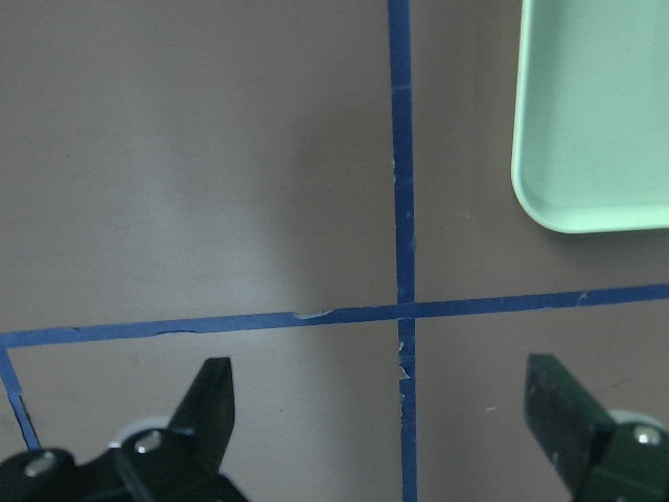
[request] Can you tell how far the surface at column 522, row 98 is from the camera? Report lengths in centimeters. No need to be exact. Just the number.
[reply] 23
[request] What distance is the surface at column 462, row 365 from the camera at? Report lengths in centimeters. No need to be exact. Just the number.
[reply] 29
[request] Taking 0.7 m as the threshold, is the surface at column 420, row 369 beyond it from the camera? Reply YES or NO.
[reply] NO.
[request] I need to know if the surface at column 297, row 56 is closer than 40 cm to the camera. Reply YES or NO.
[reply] YES.
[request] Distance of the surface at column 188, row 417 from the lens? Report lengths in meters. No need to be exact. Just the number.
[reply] 0.11
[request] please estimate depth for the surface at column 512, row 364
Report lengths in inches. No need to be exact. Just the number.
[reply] 11
